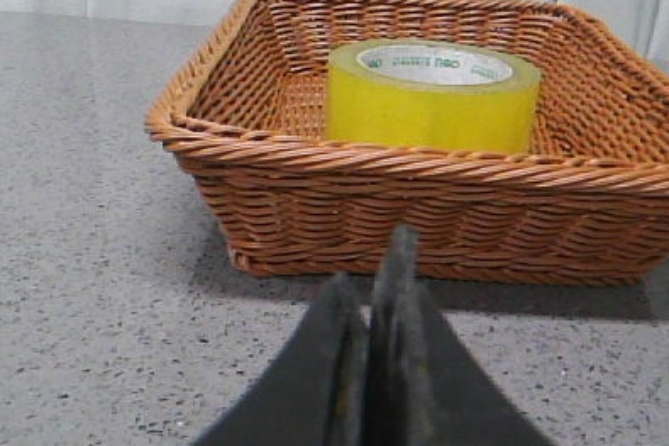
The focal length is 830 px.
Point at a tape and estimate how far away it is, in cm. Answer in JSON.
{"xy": [397, 92], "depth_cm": 38.8}
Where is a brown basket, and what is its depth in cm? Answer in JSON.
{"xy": [634, 165], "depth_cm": 30.3}
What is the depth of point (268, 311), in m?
0.315
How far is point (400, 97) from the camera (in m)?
0.388
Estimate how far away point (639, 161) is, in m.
0.403
